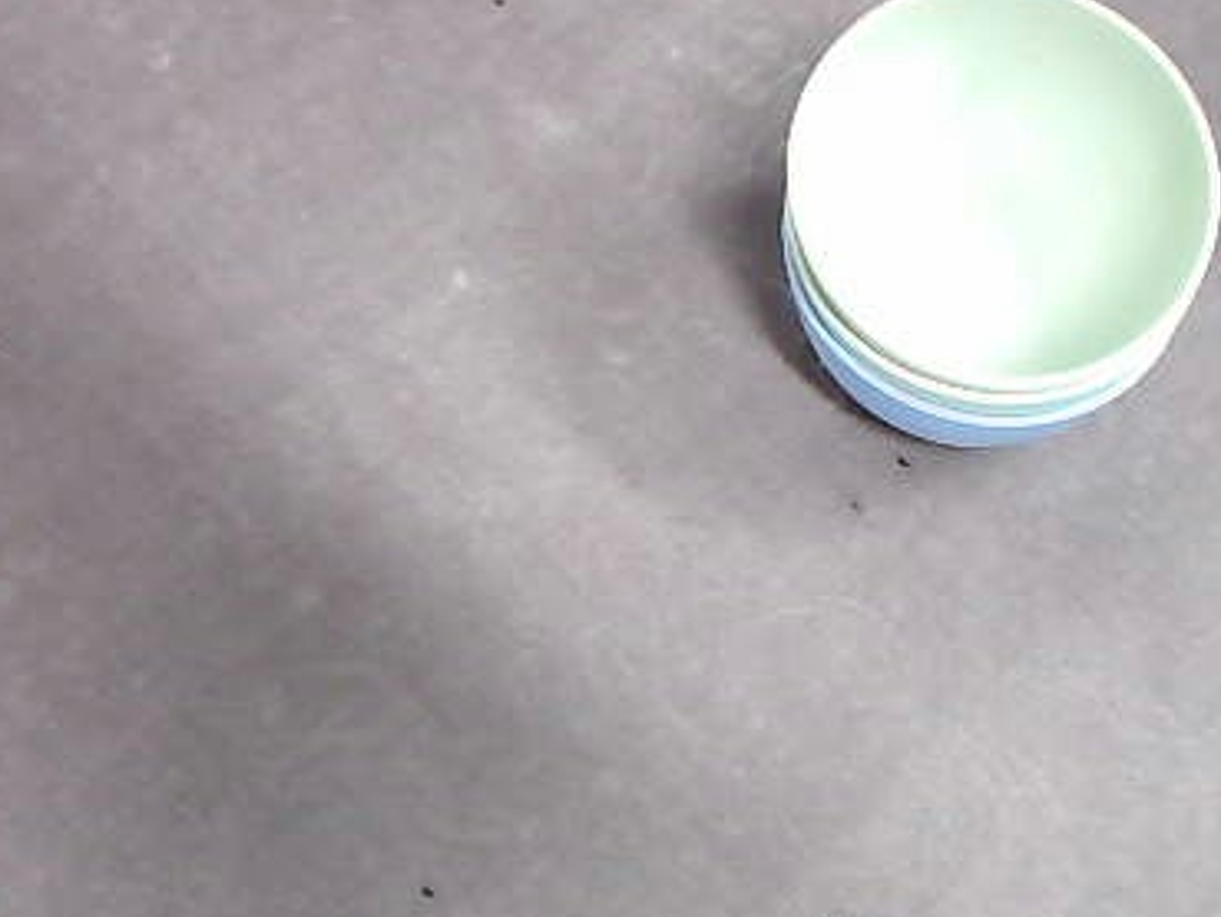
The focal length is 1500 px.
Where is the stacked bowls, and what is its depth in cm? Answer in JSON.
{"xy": [1004, 206], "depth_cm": 53.4}
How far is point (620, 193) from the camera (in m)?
0.556
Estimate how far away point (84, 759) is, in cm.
46.8
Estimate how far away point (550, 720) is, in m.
0.485
